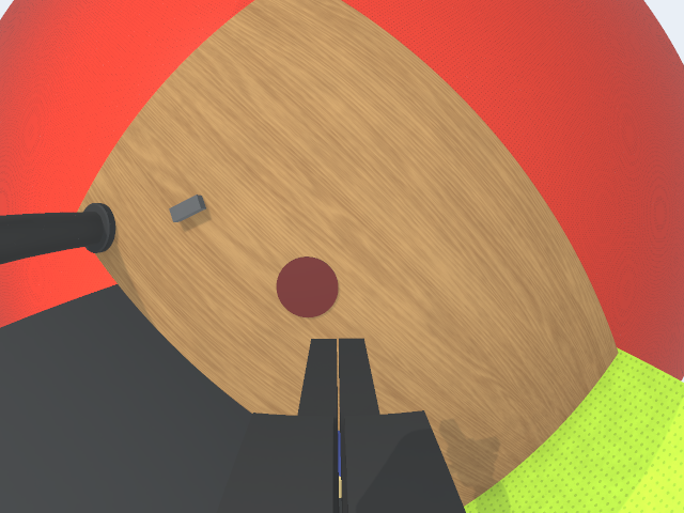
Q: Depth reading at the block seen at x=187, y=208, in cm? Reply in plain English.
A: The range from the camera to the block seen at x=187, y=208 is 37.5 cm.
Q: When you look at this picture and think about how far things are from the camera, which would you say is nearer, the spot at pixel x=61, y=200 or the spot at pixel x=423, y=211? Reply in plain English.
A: In this photo, of the spot at pixel x=61, y=200 and the spot at pixel x=423, y=211, the one closer to the camera is the spot at pixel x=423, y=211.
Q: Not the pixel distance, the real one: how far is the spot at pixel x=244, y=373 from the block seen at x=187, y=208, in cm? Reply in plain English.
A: A string stretched from the spot at pixel x=244, y=373 to the block seen at x=187, y=208 would measure 27.9 cm.
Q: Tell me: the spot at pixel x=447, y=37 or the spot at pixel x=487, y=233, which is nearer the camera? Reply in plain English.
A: Checking the spot at pixel x=447, y=37 against the spot at pixel x=487, y=233, the one with less depth is the spot at pixel x=487, y=233.
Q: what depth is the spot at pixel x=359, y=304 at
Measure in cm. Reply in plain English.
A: Seen from the camera, the spot at pixel x=359, y=304 lies at a depth of 42.3 cm.
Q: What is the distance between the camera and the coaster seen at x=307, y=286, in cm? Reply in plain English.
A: Relative to the camera, the coaster seen at x=307, y=286 sits at a depth of 41.2 cm.
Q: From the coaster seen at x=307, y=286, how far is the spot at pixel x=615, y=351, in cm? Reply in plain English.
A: Going straight from the coaster seen at x=307, y=286 to the spot at pixel x=615, y=351 covers 78.9 cm.
